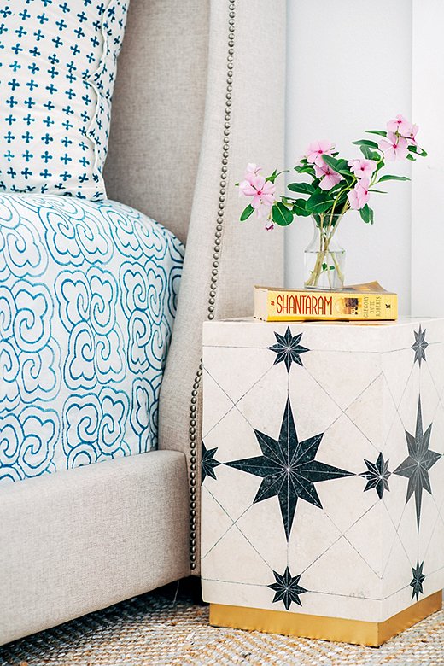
Determine the distance from the flower arrangement at x=330, y=191 to the glass vase at x=324, y=254. Give it in cm. A rough figure will do. about 10 centimetres
How far away does point x=388, y=505 sit from the point where this was shot in cm? A rough figure will do. about 194 centimetres
Range to the gold base of table at x=323, y=622 in cm? A rough figure will do. about 197 centimetres
Camera-to-glass vase at x=324, y=254 range in cm? A rough figure will do. about 208 centimetres
